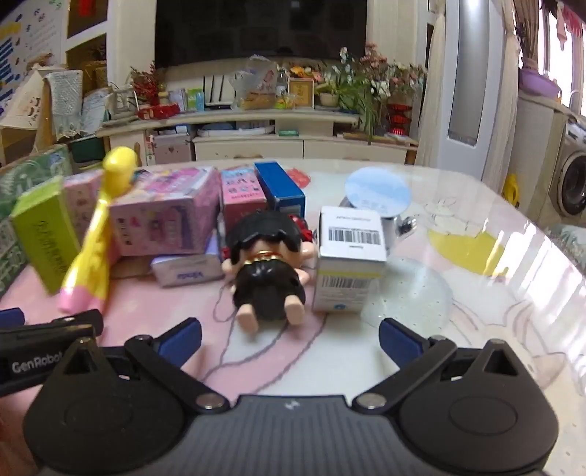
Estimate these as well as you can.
### Teleop here, how wide is the small carton at (351, 238) so I can set the jaws?
~0.034 meters.

### Measure the straight-line distance from the pink box at (169, 212) to the small carton at (351, 238).
~0.113 meters.

### What's the camera depth reading for the pink box at (169, 212)?
~0.161 meters.

### I want to know how far the small carton at (351, 238) is from the camera.
~0.133 meters.

